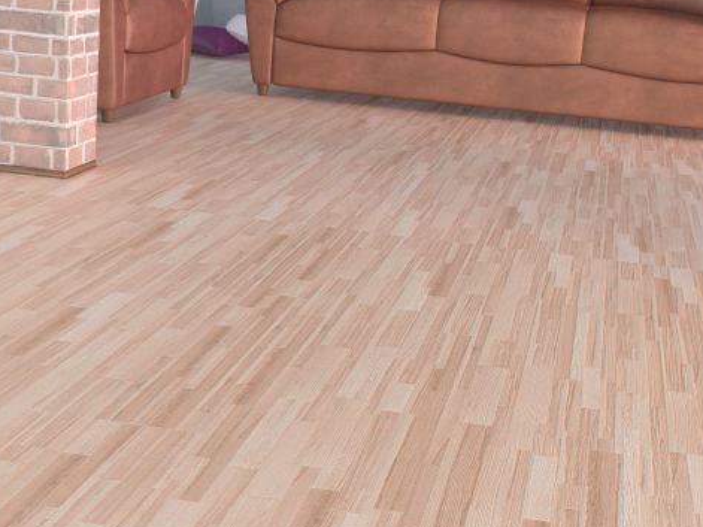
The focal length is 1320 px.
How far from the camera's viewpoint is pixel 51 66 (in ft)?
11.0

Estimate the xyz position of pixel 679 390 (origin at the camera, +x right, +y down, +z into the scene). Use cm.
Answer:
(54, 21, 215)

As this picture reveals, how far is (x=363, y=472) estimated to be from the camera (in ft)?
5.72

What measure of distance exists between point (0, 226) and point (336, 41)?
2.46 m

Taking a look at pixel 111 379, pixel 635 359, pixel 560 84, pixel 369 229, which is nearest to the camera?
pixel 111 379

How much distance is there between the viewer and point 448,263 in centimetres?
286

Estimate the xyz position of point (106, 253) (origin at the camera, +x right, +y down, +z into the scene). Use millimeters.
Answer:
(-499, -22, 2736)

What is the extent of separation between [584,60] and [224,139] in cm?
154

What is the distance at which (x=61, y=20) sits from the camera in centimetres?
333

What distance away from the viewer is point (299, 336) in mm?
2284

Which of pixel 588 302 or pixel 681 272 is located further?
pixel 681 272

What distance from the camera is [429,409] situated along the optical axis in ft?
6.50

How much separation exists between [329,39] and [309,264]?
2518 millimetres

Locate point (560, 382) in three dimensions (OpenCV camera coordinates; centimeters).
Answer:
(34, 19, 214)

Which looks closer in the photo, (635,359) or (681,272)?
(635,359)

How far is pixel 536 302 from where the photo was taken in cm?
260

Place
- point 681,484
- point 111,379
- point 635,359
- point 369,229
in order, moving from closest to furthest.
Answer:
point 681,484 < point 111,379 < point 635,359 < point 369,229

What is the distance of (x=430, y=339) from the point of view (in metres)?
2.32

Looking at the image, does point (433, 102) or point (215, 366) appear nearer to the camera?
point (215, 366)

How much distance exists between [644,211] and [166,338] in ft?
5.78

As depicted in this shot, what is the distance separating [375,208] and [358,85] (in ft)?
6.19

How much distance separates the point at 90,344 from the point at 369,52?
10.3 ft

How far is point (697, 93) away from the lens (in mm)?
4907
